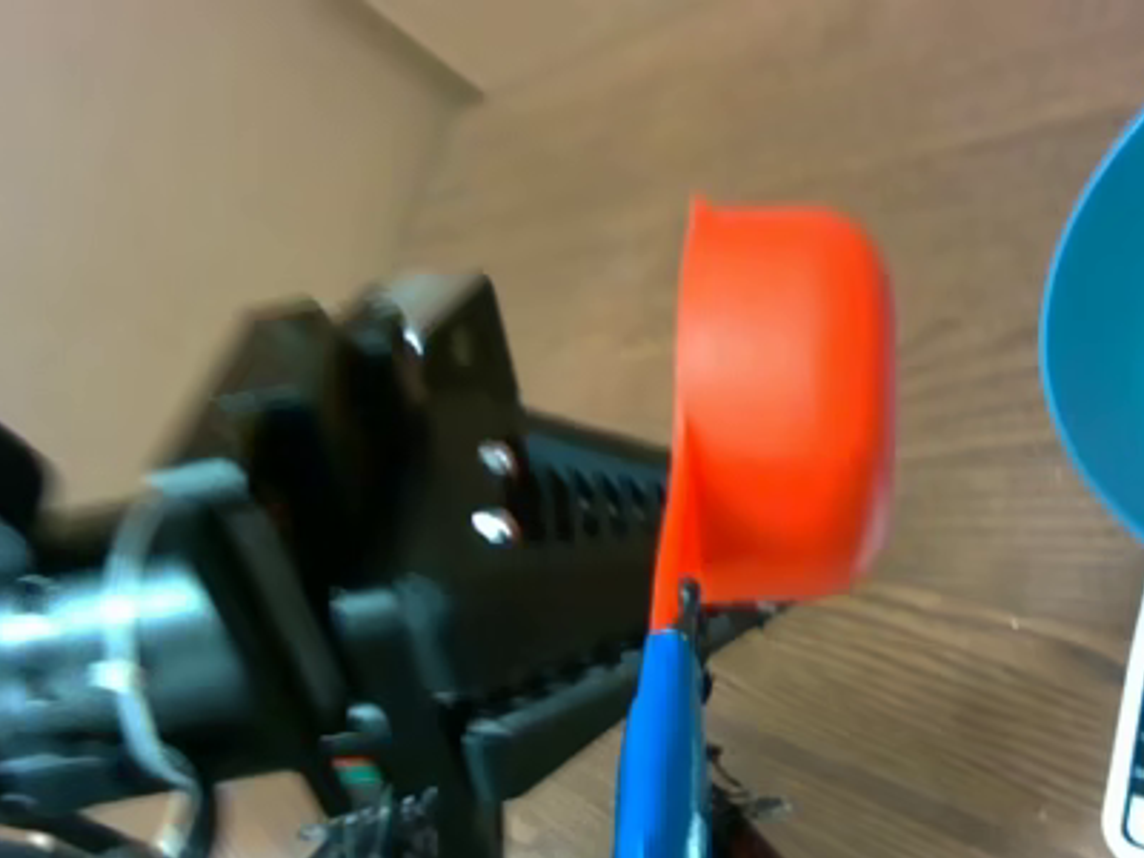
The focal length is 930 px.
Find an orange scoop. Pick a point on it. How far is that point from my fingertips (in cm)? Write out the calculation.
Where the fingertips would meet: at (564, 852), depth ≈ 9.5 cm
Orange scoop: at (782, 441), depth ≈ 12.3 cm
Forward = object depth - fingertip depth = 12.3 - 9.5 = 2.8 cm
Right of the fingertips ≈ 2.9 cm
Down from the fingertips ≈ -4.4 cm
Distance = √(forward² + right² + down²) = √(2.8² + 2.9² + (-4.4)²) = 6.0 cm
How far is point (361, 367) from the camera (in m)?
0.161
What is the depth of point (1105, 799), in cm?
29.1
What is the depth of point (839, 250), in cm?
12.6
